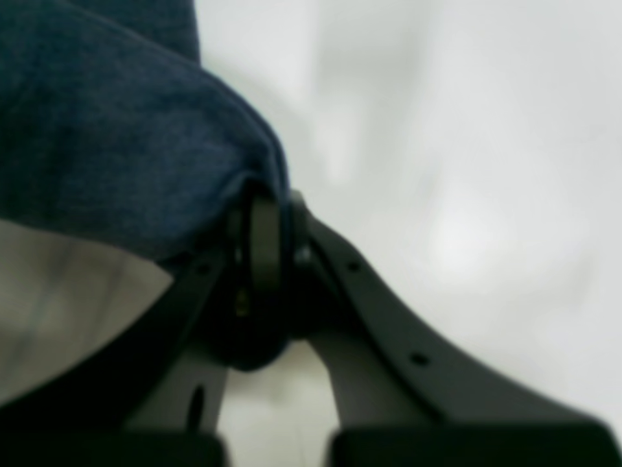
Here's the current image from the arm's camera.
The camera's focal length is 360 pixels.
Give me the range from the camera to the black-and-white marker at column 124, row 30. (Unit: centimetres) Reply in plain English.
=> I can't answer that: there isn't a black-and-white marker in the photo.
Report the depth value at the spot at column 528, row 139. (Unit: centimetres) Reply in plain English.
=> I'd estimate 15.5 cm.
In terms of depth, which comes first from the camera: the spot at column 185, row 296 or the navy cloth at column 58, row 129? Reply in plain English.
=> It looks like the spot at column 185, row 296 is nearer.
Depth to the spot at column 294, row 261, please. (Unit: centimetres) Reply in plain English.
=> The camera is 9.2 cm from the spot at column 294, row 261.
